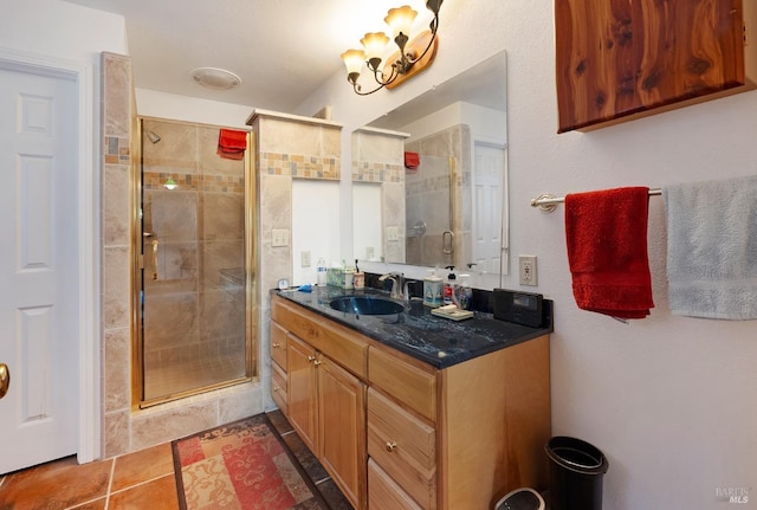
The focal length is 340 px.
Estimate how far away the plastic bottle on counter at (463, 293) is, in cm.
147.7
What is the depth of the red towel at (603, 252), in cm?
95.9
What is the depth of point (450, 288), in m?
1.579
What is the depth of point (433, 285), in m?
1.606
